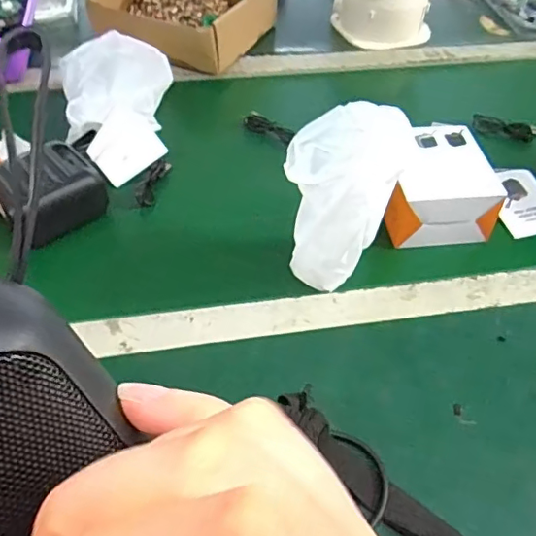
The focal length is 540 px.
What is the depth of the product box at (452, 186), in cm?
54.7
